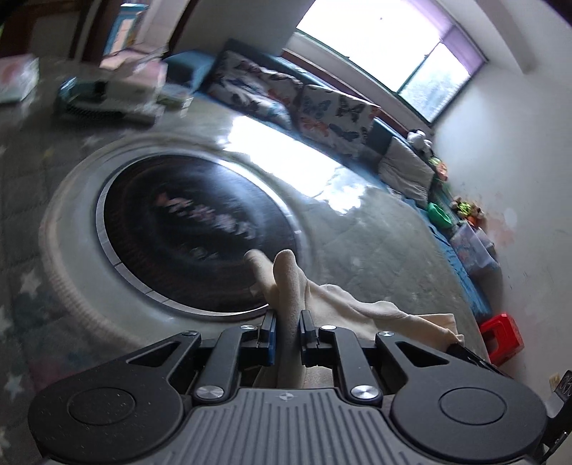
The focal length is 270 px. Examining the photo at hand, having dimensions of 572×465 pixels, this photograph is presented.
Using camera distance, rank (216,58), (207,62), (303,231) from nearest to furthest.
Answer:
(303,231), (207,62), (216,58)

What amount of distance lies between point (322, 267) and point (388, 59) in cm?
306.3

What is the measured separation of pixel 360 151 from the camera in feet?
6.554

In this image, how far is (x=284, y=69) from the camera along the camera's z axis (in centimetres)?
163.1

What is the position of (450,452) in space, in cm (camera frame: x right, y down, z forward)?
(3.3, 4.1, 3.4)

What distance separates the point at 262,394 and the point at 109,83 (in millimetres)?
455

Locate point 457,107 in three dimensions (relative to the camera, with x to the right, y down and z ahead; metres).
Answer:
(2.105, -1.794, 2.443)

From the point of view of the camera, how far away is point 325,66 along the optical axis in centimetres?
218.4

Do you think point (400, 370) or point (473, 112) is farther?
point (473, 112)

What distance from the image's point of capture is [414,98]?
2.557 meters

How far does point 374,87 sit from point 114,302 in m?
3.047

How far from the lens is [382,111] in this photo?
2.350 m

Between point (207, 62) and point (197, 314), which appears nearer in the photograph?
point (197, 314)

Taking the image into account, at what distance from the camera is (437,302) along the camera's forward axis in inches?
17.35

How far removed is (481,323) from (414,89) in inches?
104.07

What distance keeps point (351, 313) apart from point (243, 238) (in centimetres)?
14.5

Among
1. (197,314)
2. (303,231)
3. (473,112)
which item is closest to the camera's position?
(197,314)

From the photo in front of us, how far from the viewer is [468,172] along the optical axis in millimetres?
2216

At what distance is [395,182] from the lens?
2099 mm

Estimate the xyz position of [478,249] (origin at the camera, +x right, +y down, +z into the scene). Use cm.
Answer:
(152.6, -1.8, 173.4)

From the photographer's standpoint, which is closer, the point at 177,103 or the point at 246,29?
the point at 177,103

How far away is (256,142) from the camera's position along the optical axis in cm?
46.0

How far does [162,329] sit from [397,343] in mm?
163
